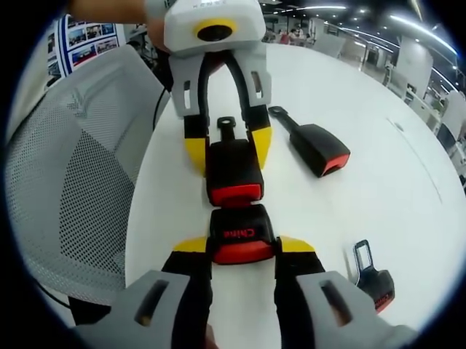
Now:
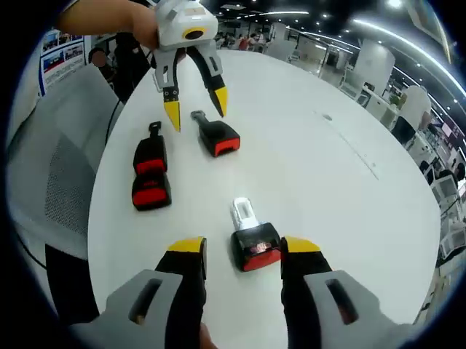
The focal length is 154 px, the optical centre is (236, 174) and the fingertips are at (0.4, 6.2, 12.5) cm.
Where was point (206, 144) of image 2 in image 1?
[306, 156]
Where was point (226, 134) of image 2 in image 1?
[334, 148]
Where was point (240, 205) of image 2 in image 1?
[362, 251]
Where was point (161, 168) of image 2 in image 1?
[255, 196]
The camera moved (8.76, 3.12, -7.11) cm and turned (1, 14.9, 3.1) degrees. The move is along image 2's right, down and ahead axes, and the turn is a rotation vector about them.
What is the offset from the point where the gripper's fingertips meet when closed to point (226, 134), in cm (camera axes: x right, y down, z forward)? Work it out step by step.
Match in image 1: (334, 148)
Lens distortion: too large to triangulate
Estimated depth ≈ 24.6 cm
Right of the camera = (x − centre x) × depth / focal length = (226 − 236) × 24.6 / 154 = -1.6 cm
Down from the camera = (y − centre y) × depth / focal length = (134 − 174) × 24.6 / 154 = -6.4 cm
From the fingertips = (right, down, depth) − fingertips = (-1.6, -6.4, 24.6) − (0.4, 6.2, 12.5) = (-2.0, -12.6, 12.1) cm
Between the fingers? no
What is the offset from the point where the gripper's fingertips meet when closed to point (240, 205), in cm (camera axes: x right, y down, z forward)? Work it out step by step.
Match in image 1: (362, 251)
Lens distortion: too large to triangulate
Estimated depth ≈ 19.5 cm
Right of the camera = (x − centre x) × depth / focal length = (240 − 236) × 19.5 / 154 = 0.5 cm
Down from the camera = (y − centre y) × depth / focal length = (205 − 174) × 19.5 / 154 = 3.9 cm
From the fingertips = (right, down, depth) − fingertips = (0.5, 3.9, 19.5) − (0.4, 6.2, 12.5) = (0.1, -2.3, 7.0) cm
Between the fingers? no
